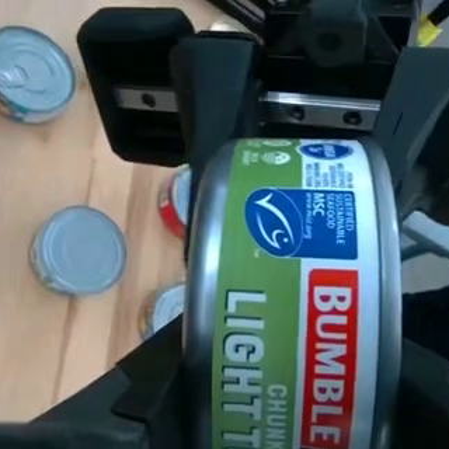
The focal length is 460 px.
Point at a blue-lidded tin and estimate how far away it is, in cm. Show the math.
Position in the image: (24, 75)
Opposite edges: (5, 116), (45, 35)
Apparent span = sqrt((45 - 5)^2 + (116 - 35)^2) = 90 px
Physical span: about 9.0 cm
Distance = focal length * physical span / apparent span = 460 * 9.0 / 90 = 46.0 cm
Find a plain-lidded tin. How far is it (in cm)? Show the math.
Position in the image: (293, 322)
Opposite edges: (185, 319), (399, 323)
Apparent span = sqrt((399 - 185)^2 + (323 - 319)^2) = 214 px
Physical span: about 3.4 cm
Distance = focal length * physical span / apparent span = 460 * 3.4 / 214 = 7.3 cm
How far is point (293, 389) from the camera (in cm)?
7.1
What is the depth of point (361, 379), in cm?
7.0
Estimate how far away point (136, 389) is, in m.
0.067
